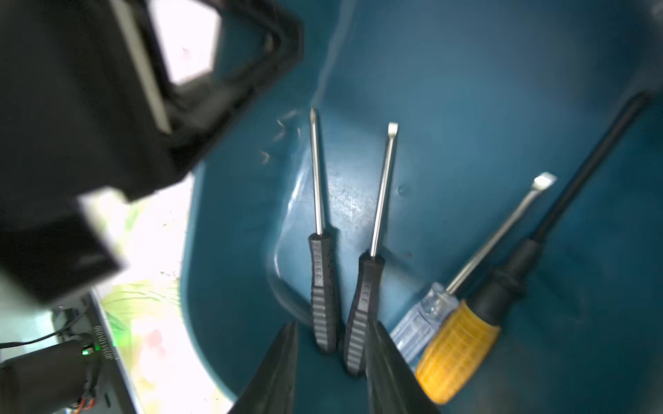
A vertical line sweeps across the photo from right to left. Which does it reach last, the yellow-handled screwdriver seen at (463, 340) or the cross-tip screwdriver seen at (323, 286)? Answer: the cross-tip screwdriver
Which side of the photo is the storage box seen at (466, 89) not on, right or left? Answer: left
If the flat-tip screwdriver seen at (363, 297) were shoved straight toward the yellow-handled screwdriver seen at (463, 340), which way would it slide in the camera's view, left or right? Answer: right
